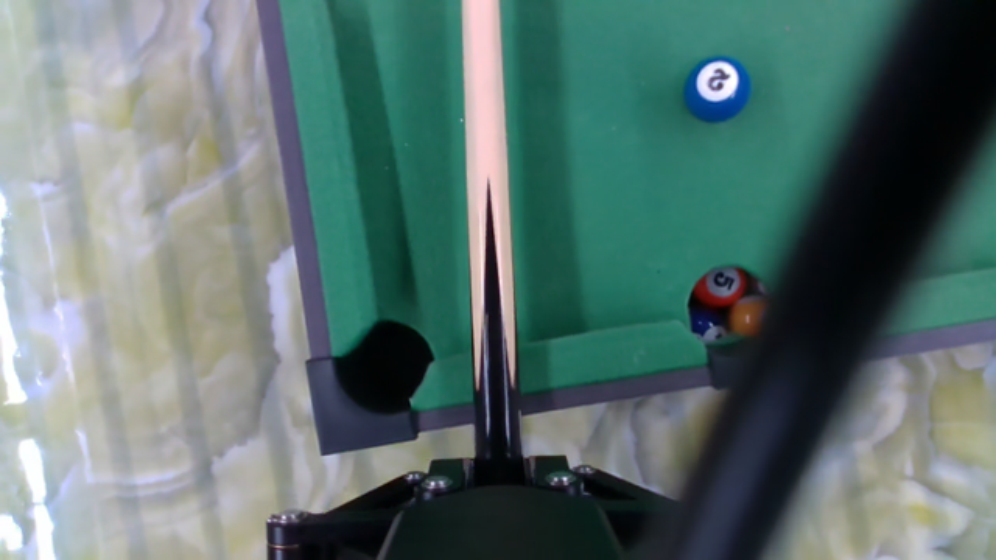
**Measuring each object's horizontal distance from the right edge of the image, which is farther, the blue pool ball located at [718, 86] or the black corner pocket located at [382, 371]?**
the black corner pocket

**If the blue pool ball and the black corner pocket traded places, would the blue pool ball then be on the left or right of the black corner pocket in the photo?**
left

